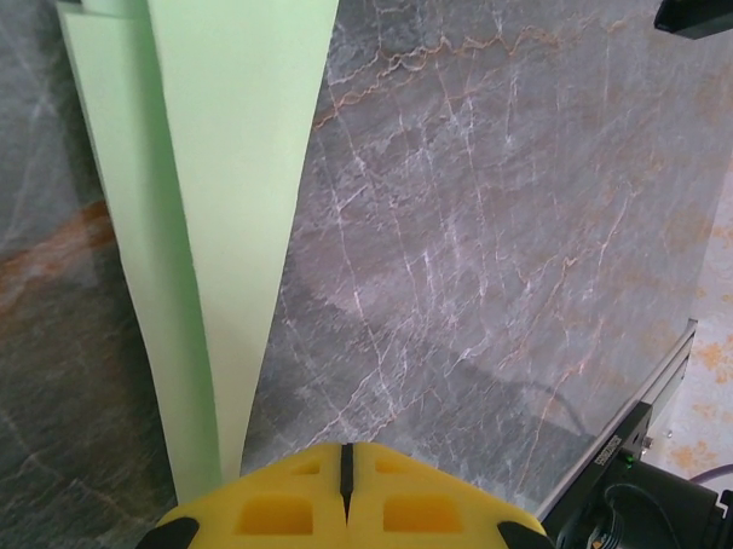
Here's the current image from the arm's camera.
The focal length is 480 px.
For the fingers to point straight at the paper at <110, 48>, how much horizontal and vertical travel is needed, in mm?
30 mm to the left and 74 mm up, then it's aligned.
